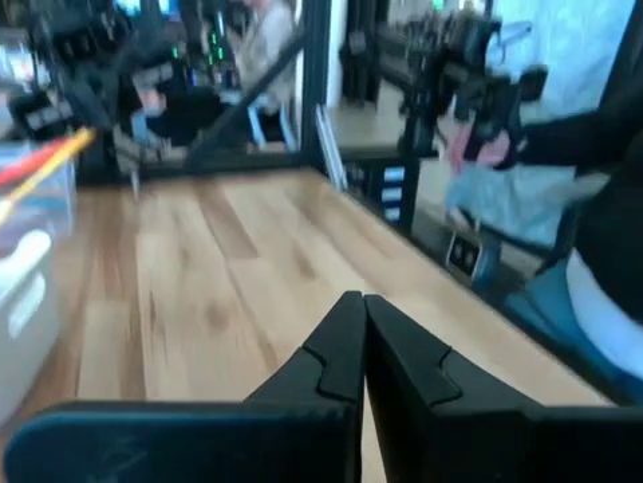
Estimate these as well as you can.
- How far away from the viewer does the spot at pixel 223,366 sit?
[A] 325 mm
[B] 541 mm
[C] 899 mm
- A
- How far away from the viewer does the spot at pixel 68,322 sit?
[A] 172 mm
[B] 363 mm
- B
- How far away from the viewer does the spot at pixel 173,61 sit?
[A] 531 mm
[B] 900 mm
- A
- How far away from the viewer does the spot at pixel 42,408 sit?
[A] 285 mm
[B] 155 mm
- A
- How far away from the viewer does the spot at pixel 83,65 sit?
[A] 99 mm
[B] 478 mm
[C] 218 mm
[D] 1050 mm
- B
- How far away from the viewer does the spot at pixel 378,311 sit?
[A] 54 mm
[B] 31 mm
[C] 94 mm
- C
